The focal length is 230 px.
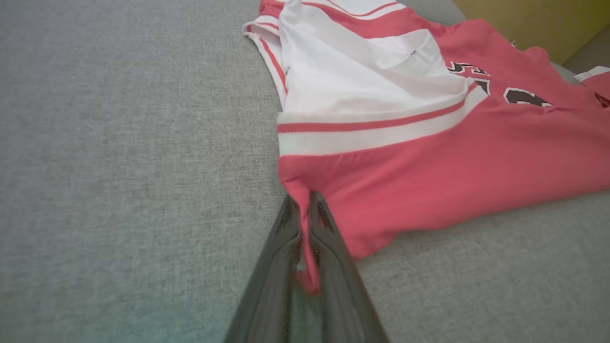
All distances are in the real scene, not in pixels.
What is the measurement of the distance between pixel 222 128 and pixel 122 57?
7.4cm

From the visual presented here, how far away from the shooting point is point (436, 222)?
0.11 m

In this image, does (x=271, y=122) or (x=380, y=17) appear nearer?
(x=271, y=122)

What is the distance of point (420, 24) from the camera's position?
0.747ft

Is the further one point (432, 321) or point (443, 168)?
point (443, 168)

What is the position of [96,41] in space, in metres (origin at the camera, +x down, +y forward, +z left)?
(-0.080, 0.125, 0.118)

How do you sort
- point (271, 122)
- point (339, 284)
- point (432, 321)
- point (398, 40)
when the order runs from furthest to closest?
1. point (398, 40)
2. point (271, 122)
3. point (432, 321)
4. point (339, 284)

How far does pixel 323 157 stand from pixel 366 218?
0.03m

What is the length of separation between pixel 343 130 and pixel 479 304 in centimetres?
9.9

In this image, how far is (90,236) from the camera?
0.251ft

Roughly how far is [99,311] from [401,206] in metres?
0.12

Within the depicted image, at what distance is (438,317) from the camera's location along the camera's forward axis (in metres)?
0.09

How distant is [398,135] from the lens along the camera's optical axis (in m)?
0.12

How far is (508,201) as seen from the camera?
126mm

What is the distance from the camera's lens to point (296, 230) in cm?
8.0

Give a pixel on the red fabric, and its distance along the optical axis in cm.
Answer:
(429, 157), 12.5 cm

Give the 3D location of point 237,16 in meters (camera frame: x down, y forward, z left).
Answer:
(-0.126, 0.173, 0.051)

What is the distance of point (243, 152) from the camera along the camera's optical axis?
10.7 centimetres
